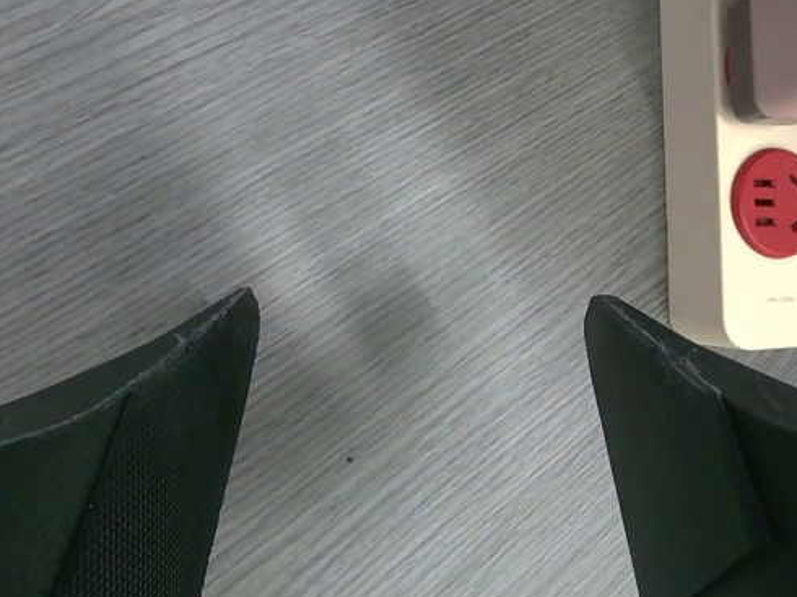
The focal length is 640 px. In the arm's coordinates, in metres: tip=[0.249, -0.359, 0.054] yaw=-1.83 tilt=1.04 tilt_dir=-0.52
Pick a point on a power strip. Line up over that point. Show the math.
Power strip: pixel (742, 298)
Where the gripper would land: (375, 310)
Error right in the image ≈ 0.115 m
Error up in the image ≈ 0.003 m
Image right, in the arm's axes = (cos(yaw), sin(yaw)) = (cos(-1.83), sin(-1.83)) = (-0.256, -0.967)
Image up, in the arm's axes = (-sin(yaw), cos(yaw)) = (0.967, -0.256)
Move = error right * image right + error up * image up = 0.115 * (-0.256, -0.967) + 0.003 * (0.967, -0.256) = (-0.027, -0.112) m
Target = tip + move = (0.249, -0.359) + (-0.027, -0.112) = (0.222, -0.471) m
Distance to move = sqrt((-0.027)^2 + (-0.112)^2) = 0.115 m
Already lined up (within 0.02 m)? 0.115 >= 0.02, so no
